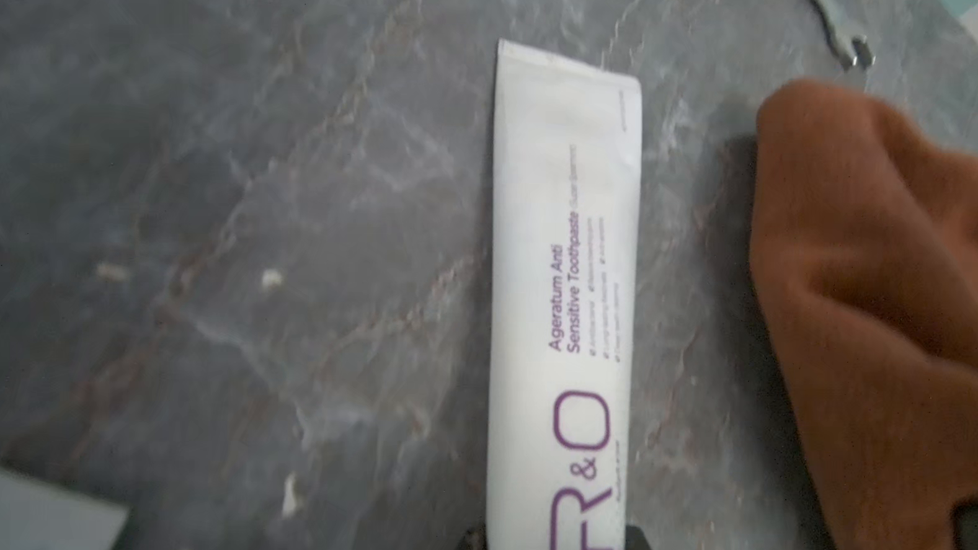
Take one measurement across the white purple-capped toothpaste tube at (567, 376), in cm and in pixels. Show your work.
Actual span ≈ 3.4 cm
Opposite edges: (490, 374), (629, 378)
Span in pixels = √((629 − 490)² + (378 − 374)²) = 139 px
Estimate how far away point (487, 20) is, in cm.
13.3
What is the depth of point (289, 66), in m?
0.110
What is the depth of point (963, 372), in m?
0.094
